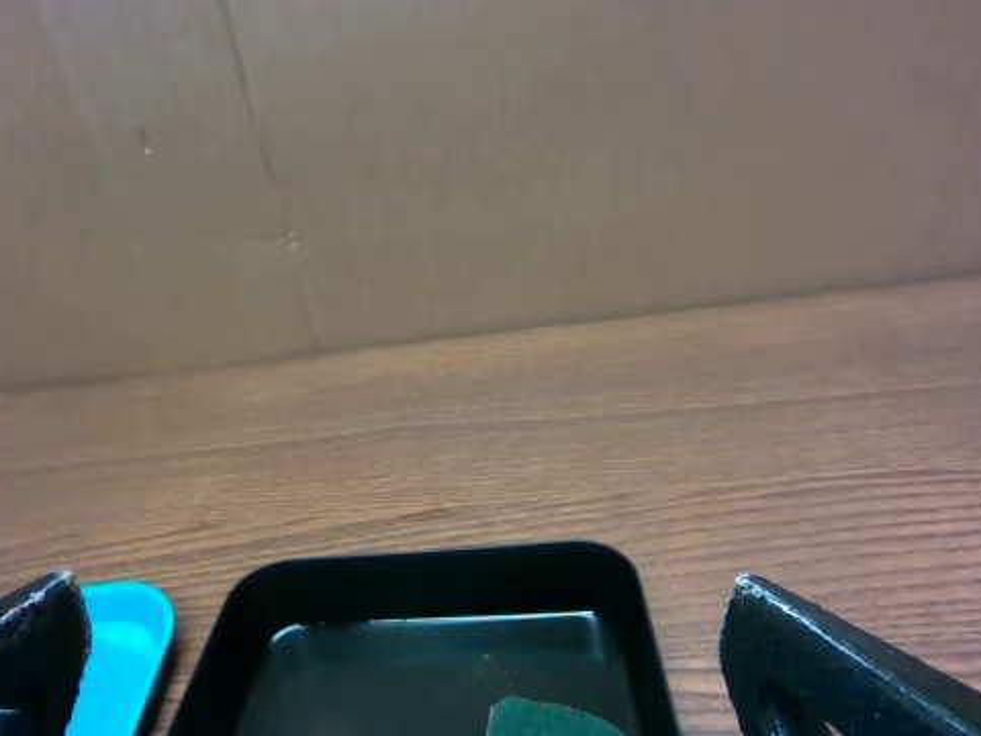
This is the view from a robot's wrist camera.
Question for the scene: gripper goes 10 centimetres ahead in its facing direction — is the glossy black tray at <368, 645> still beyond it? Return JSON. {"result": true}
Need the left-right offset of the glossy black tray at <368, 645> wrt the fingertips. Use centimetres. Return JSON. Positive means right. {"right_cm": -1.7}
